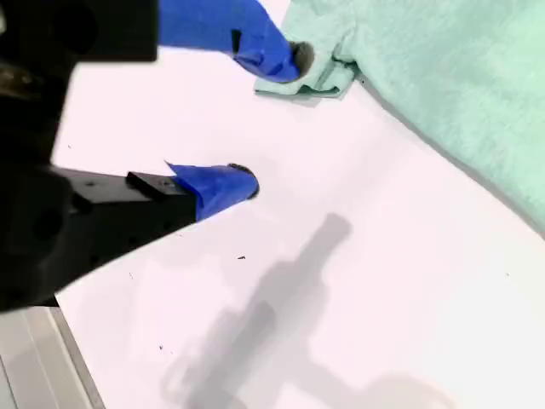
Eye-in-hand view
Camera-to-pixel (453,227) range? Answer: approx. 155 mm
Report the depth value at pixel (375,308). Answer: approx. 164 mm
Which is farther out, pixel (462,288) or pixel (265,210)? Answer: pixel (265,210)
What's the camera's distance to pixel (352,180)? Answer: approx. 185 mm
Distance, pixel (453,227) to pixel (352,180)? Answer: approx. 53 mm
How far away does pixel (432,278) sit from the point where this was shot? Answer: approx. 155 mm
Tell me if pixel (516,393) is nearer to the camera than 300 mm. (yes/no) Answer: yes
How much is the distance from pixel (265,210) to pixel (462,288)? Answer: approx. 109 mm
